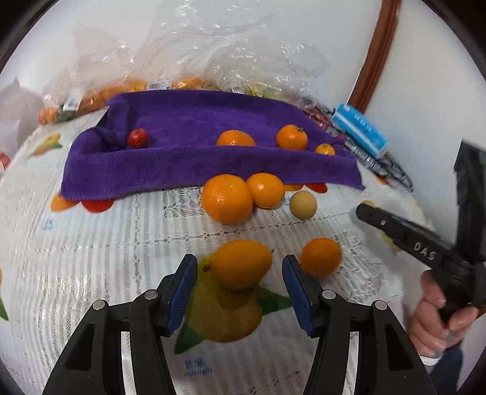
Input: To place the red fruit near (139,136) at the orange near (227,198), which direction across the image would it travel, left or right?
(a) right
(b) left
Output: a
Input: In this photo, would you say the purple towel-covered tray near (184,124) is down or up from the orange near (227,198)?
(a) up
(b) down
Output: a
Input: For the purple towel-covered tray near (184,124) to reach the orange near (227,198), which depth direction relative to the camera is needed: farther or closer?
(a) closer
(b) farther
Output: a
Input: Would the orange near (227,198) be too wide for fingers opened to 70 millimetres?
(a) Yes
(b) No
Output: b
Input: As the camera sees it, how much left or right, up or down, and forward or back does the purple towel-covered tray near (184,124) need to travel to get to the red fruit near (139,136)?
(a) right: 32 millimetres, up: 43 millimetres, back: 68 millimetres
(b) right: 32 millimetres, down: 43 millimetres, back: 68 millimetres
(c) left: 32 millimetres, down: 43 millimetres, back: 68 millimetres
(d) left: 32 millimetres, up: 43 millimetres, back: 68 millimetres
Output: c
